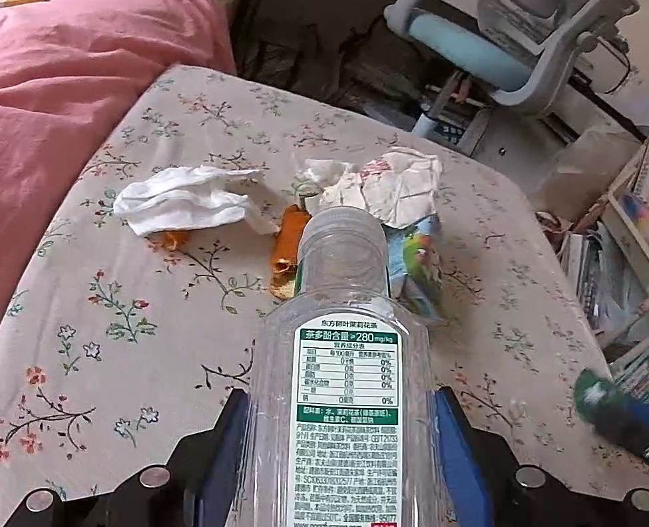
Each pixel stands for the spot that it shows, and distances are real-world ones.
Tell me the distance between the spot at (624, 505) and the spot at (311, 462). No need to be exact. 0.07 meters or so.
Who's farther from the camera here, the spot at (369, 351) or the spot at (624, 505)? The spot at (369, 351), by depth.
i need the depth for the spot at (350, 88)
No need to be exact. It's 1.34 meters away.
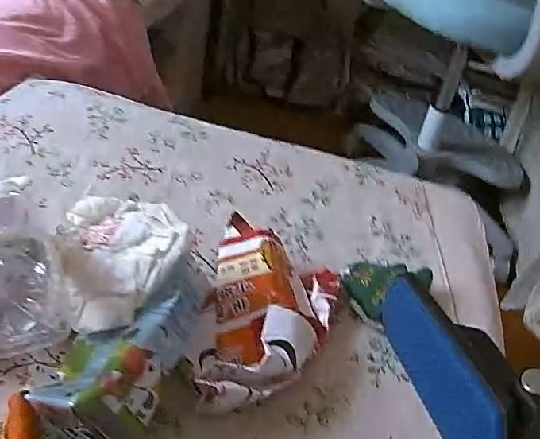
Tell me the distance between the spot at (506, 86) and the spot at (145, 141). No need to be exact. 1.21 meters or so.
Who's farther from the camera here, the spot at (125, 319) or the spot at (528, 14)? The spot at (528, 14), by depth.
i need the depth for the spot at (222, 41)
No need to be exact. It's 1.29 meters away.
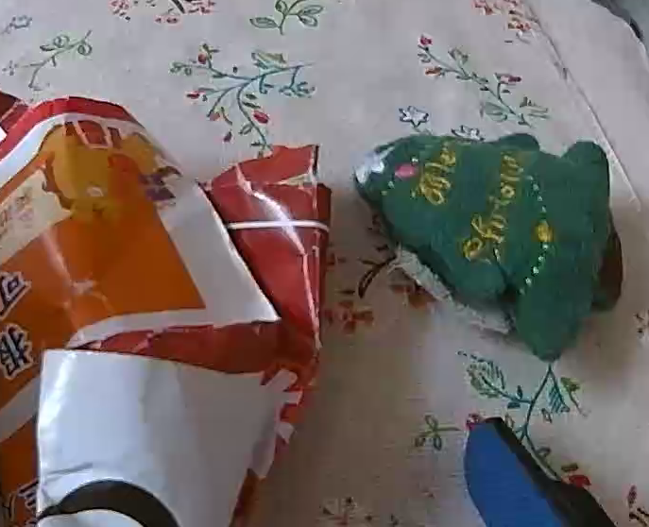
Tell me the distance between the spot at (114, 483) and the spot at (157, 332). No need to be exact. 0.03 meters or so.
Who's farther from the camera here, the spot at (358, 127) or the spot at (157, 332)? The spot at (358, 127), by depth.
i need the depth for the spot at (114, 483)
No need to be exact. It's 0.07 meters away.
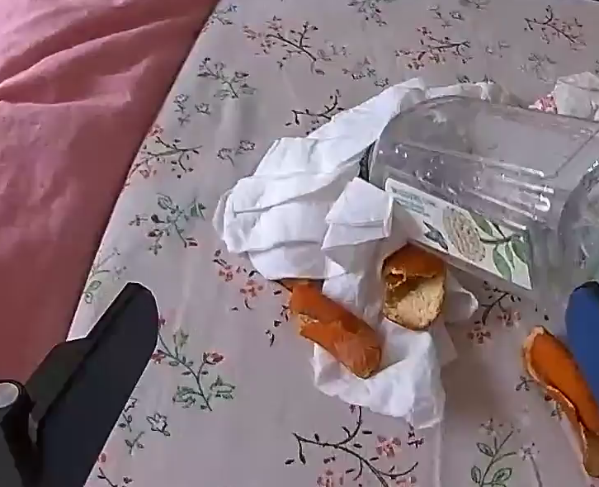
Tell me the distance between the spot at (136, 276) and the spot at (290, 227). No need to be exact. 0.08 meters or so.
Who's farther from the camera here, the spot at (478, 121) or the spot at (136, 276)? The spot at (136, 276), by depth.
i need the depth for the spot at (290, 227)
No need to be exact. It's 0.24 meters away.
